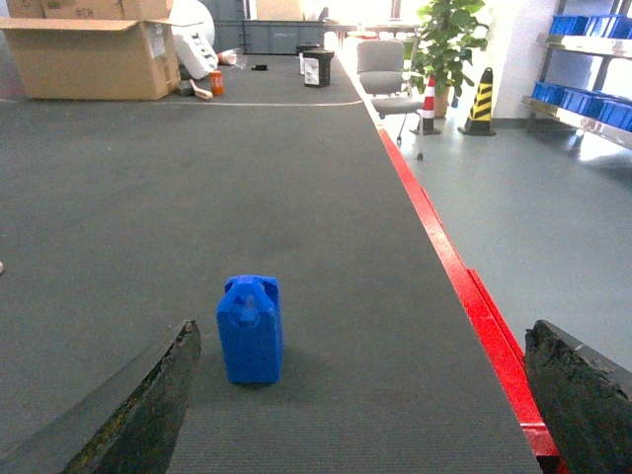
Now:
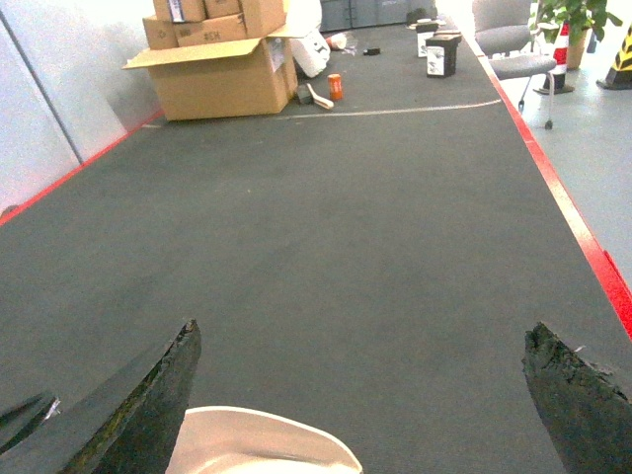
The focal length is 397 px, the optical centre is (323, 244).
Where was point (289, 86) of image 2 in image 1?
[171, 79]
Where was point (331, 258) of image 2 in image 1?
[182, 192]
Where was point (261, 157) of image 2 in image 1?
[129, 127]
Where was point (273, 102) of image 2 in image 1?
[151, 87]
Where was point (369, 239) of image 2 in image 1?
[223, 181]
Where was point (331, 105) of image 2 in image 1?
[210, 95]
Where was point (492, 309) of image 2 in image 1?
[322, 221]
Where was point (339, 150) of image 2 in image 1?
[210, 126]
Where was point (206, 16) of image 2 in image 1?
out of view
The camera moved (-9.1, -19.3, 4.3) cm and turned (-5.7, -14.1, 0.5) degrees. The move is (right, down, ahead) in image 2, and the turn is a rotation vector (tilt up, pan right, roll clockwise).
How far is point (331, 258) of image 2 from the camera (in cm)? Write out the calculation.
Match in image 1: (182, 192)
Lens distortion: small
Corrected for the turn = (182, 192) rotated by (5.7, 14.1, -0.5) degrees = (283, 156)
Parallax in y = 156 − 258 = -102 px
Pixels from centre = 156 − 244 = -88 px
Depth = (focal length × move down − pixels from centre × move ahead) ÷ parallax = (397 × (-19.3) − (-88) × 4.3) ÷ (-102) = (-7662.1 − (-378.4)) ÷ (-102) = -7283.7 ÷ (-102) = 71.4 cm
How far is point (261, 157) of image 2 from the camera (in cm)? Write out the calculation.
Match in image 1: (129, 127)
Lens distortion: small
Corrected for the turn = (129, 127) rotated by (5.7, 14.1, -0.5) degrees = (234, 96)
Parallax in y = 96 − 157 = -61 px
Pixels from centre = 96 − 244 = -148 px
Depth = (focal length × move down − pixels from centre × move ahead) ÷ parallax = (397 × (-19.3) − (-148) × 4.3) ÷ (-61) = (-7662.1 − (-636.4)) ÷ (-61) = -7025.7 ÷ (-61) = 115.2 cm
